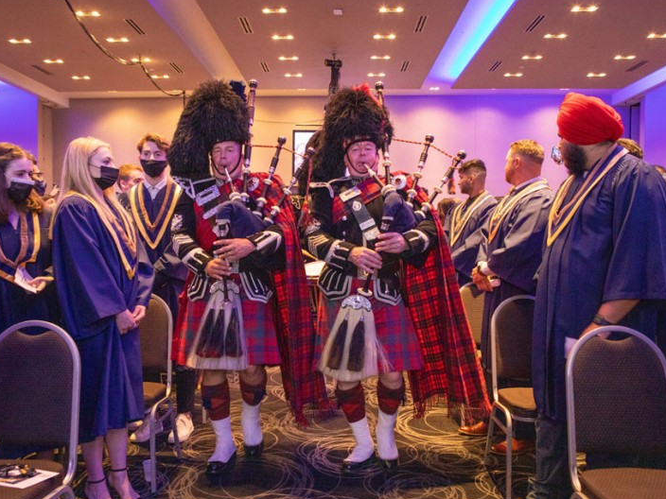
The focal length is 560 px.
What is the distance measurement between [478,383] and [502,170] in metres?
9.04

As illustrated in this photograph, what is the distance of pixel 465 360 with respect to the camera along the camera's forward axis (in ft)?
9.06

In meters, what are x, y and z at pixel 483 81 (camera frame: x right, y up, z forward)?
(2.67, 2.97, 10.05)

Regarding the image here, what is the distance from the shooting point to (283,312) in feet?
9.51

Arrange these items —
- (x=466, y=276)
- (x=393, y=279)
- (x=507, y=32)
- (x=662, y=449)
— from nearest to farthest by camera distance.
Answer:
(x=662, y=449), (x=393, y=279), (x=466, y=276), (x=507, y=32)

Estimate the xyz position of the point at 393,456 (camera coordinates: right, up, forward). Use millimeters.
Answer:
(308, -1066, 2890)

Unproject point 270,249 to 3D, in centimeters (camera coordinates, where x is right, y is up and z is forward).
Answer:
(-30, 0, 266)

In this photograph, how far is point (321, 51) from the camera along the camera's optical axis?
8464 millimetres

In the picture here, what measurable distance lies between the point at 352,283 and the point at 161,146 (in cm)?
161

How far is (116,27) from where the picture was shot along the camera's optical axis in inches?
289

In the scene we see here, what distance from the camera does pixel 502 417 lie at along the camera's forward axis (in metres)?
3.23

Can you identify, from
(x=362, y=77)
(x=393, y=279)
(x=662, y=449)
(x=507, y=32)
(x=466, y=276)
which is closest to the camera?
(x=662, y=449)

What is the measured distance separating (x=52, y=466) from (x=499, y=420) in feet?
6.94

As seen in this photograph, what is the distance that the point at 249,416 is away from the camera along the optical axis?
2.98 meters

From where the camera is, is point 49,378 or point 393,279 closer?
point 49,378

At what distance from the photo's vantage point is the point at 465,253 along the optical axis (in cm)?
418

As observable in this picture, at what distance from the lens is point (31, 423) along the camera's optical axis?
1.97m

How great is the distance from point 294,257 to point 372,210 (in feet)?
1.46

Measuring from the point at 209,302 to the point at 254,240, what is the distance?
1.32 ft

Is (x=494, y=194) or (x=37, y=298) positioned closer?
(x=37, y=298)

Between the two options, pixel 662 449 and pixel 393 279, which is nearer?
pixel 662 449

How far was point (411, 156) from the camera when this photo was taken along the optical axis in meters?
11.2

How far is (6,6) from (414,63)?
5714 mm
